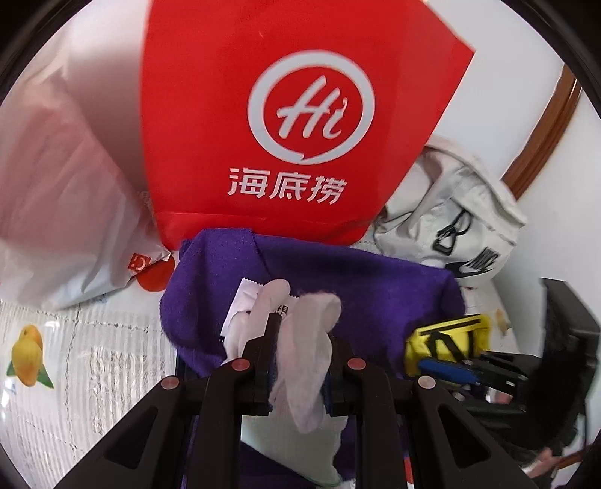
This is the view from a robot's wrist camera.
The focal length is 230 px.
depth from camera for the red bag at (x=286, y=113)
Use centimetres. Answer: 12.3 centimetres
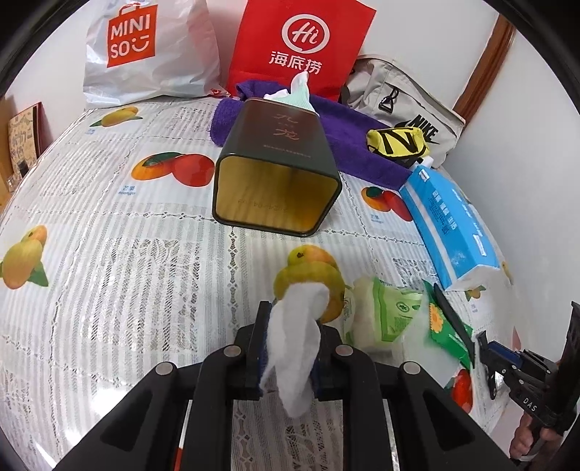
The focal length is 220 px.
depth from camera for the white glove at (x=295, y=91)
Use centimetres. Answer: 22.9 centimetres
